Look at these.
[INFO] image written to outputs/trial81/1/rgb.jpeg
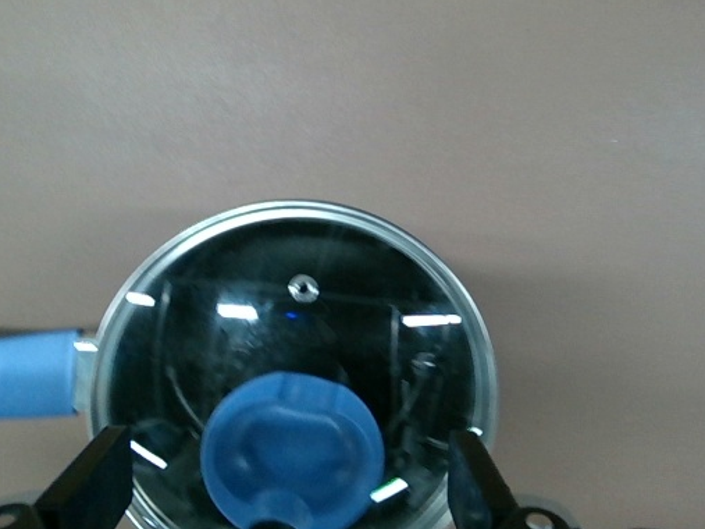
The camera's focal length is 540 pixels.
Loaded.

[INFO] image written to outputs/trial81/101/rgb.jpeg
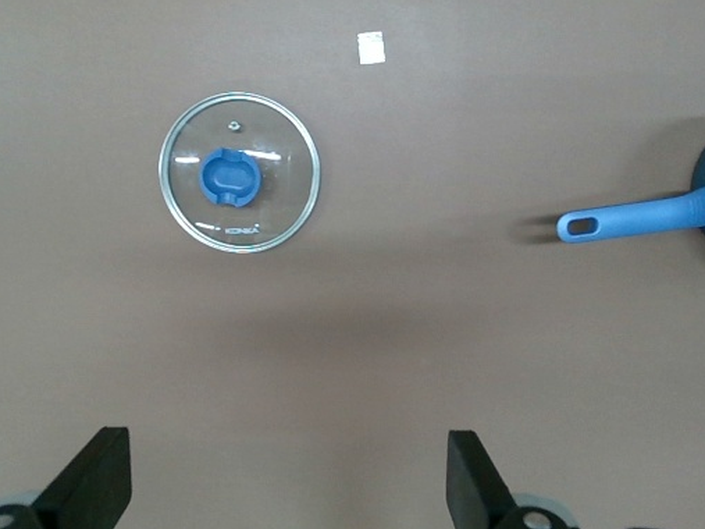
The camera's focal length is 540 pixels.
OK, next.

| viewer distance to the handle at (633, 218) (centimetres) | 50 |
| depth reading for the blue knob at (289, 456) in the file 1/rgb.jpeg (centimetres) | 18 |
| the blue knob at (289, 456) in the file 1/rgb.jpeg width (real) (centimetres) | 6 |
